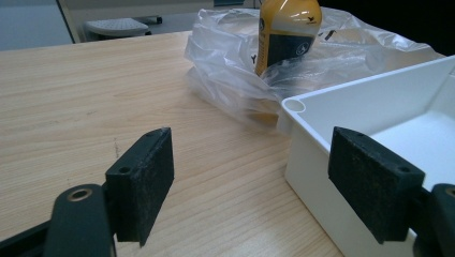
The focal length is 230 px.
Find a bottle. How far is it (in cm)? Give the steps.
Pixel: (290, 17)
Edge pixels: (259, 35), (313, 39)
Apparent size = sqrt((313 - 259)^2 + (39 - 35)^2) = 54 px
Physical size: about 5.0 cm
Depth = focal length * physical size / apparent size = 230 * 5.0 / 54 = 21.3 cm
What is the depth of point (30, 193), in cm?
20.0
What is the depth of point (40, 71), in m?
0.334
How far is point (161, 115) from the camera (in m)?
0.283
